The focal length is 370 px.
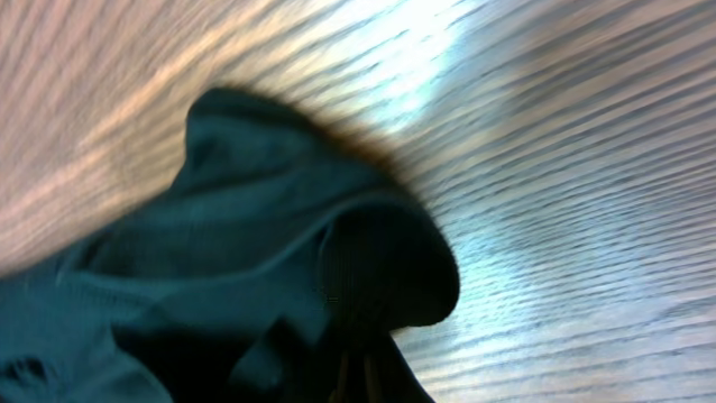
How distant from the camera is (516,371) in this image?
16.3 centimetres

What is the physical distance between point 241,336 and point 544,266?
155 mm

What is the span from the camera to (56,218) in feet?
0.734

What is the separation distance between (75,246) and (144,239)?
2.77 inches

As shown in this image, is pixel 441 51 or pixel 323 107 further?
pixel 323 107

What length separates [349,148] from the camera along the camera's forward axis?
0.460 ft

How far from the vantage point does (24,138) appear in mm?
199

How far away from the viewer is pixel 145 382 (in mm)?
237

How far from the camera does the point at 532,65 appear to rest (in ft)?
0.357

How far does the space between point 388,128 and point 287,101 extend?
4.1 cm

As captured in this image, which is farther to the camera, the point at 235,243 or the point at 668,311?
the point at 235,243

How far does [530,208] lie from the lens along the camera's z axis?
12.8 cm

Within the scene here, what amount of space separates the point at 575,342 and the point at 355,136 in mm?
121

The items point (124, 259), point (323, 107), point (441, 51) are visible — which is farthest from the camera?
point (124, 259)

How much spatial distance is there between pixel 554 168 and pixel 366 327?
84 mm

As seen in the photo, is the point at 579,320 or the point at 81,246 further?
the point at 81,246

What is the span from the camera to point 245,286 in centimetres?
17.8

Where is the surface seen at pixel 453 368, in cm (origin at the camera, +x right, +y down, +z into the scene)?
(4.6, 8.0, 17.4)

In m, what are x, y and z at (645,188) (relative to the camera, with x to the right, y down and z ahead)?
(0.091, -0.004, 0.114)

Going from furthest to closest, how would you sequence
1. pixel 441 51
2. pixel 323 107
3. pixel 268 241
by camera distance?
pixel 268 241 > pixel 323 107 > pixel 441 51

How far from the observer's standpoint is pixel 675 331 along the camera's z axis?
0.132 metres

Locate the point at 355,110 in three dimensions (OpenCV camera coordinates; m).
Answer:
(-0.001, -0.033, 0.133)

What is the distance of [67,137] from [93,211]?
1.77 inches
